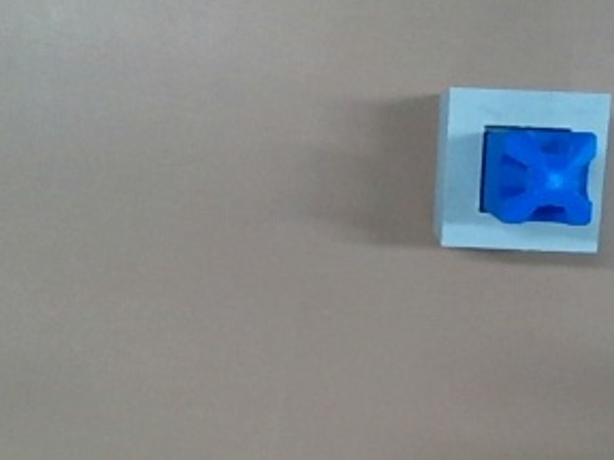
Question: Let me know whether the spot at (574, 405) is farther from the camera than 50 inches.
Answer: No

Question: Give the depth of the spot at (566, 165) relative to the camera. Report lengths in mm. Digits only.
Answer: 412

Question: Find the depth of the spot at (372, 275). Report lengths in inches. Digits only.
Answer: 21.9

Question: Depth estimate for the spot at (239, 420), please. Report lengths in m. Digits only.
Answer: 0.573

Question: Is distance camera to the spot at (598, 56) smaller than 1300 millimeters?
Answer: Yes

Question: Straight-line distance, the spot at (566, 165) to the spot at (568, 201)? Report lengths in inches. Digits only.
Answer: 0.7

